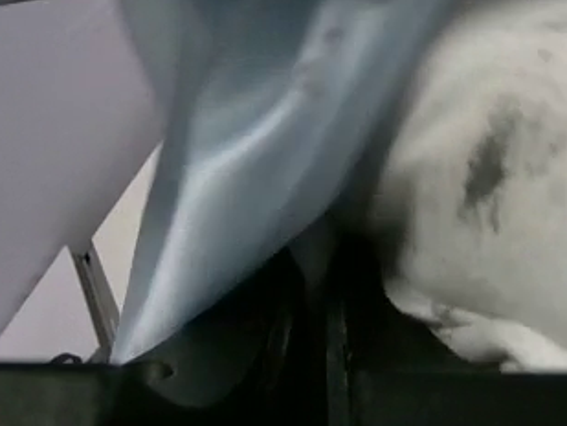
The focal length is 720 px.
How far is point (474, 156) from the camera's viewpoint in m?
0.12

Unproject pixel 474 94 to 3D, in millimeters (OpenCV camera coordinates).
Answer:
(32, -20, 118)

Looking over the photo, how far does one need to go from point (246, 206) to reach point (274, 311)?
1.5 centimetres

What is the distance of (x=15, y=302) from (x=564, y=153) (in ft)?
2.91

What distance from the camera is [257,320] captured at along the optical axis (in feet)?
0.31

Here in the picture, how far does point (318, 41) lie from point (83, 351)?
71.9 cm

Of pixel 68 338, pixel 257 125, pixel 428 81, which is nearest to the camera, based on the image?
pixel 257 125

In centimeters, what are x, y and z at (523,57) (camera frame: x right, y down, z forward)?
(4.1, -2.6, 11.7)

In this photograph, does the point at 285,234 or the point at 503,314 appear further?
the point at 503,314

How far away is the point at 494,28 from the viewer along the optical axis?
0.387ft

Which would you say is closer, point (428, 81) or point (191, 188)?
point (191, 188)

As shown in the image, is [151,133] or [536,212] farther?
[151,133]

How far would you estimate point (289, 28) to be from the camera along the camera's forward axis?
9.7 cm

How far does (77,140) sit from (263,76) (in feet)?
2.56

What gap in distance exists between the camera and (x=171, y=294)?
0.318 feet

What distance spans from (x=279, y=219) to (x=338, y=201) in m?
0.02

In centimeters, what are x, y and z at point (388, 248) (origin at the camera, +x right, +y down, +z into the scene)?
(1.9, 0.6, 12.8)

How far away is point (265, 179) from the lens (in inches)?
3.84

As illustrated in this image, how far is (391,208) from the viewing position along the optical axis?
0.12 metres

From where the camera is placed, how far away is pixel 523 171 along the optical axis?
0.12 m

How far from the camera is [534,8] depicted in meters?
0.12

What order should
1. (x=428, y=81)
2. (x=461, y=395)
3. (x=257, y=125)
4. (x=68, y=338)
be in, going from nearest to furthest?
(x=461, y=395) → (x=257, y=125) → (x=428, y=81) → (x=68, y=338)

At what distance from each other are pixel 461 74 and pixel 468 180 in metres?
0.02
